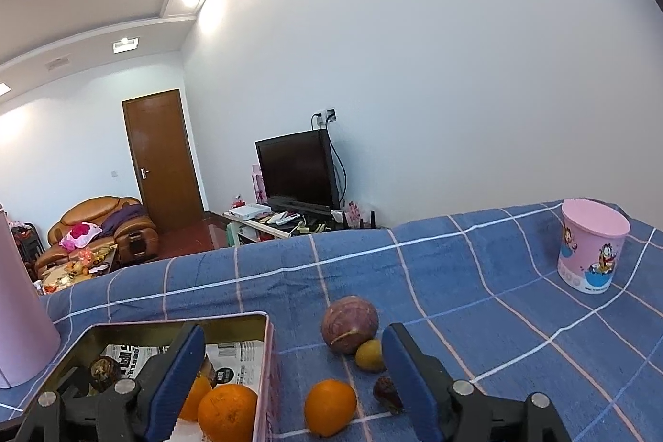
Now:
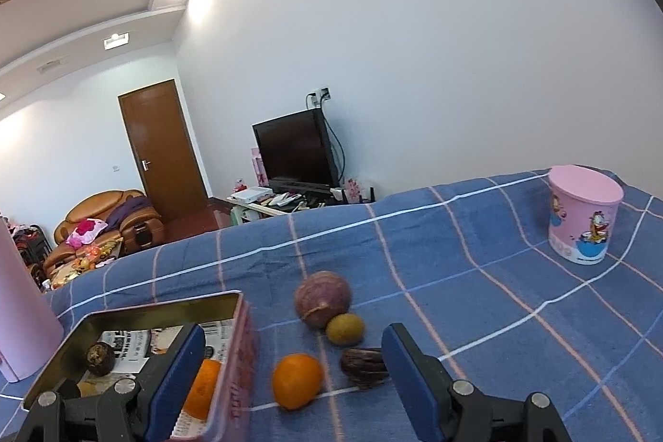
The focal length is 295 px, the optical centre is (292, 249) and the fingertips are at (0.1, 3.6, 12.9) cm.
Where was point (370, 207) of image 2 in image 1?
[392, 233]
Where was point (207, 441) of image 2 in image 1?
out of view
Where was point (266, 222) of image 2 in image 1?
[282, 242]
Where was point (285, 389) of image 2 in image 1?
[320, 416]
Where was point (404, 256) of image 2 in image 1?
[424, 283]
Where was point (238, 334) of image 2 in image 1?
[268, 359]
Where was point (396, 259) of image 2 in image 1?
[416, 286]
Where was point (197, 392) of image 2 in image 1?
[227, 419]
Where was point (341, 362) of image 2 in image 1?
[375, 388]
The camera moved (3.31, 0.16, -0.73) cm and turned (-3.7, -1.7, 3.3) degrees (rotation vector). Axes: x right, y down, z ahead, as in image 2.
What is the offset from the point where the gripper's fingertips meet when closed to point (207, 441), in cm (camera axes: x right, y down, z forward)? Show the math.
Match in image 1: out of view, so can't triangulate
Depth ≈ 12.5 cm
Right of the camera ≈ -4.4 cm
Down from the camera ≈ 10.0 cm
Offset = (right, down, depth) - fingertips = (-4.4, 10.0, 12.5) - (0.1, 3.6, 12.9) = (-4.5, 6.4, -0.4) cm
Between the fingers? no
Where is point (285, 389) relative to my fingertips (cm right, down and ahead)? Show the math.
Match in image 1: (320, 416)
Lens distortion: too large to triangulate
Depth ≈ 17.5 cm
Right of the camera ≈ -0.4 cm
Down from the camera ≈ 9.1 cm
Offset = (right, down, depth) - fingertips = (-0.4, 9.1, 17.5) - (0.1, 3.6, 12.9) = (-0.5, 5.5, 4.6) cm
Between the fingers? no
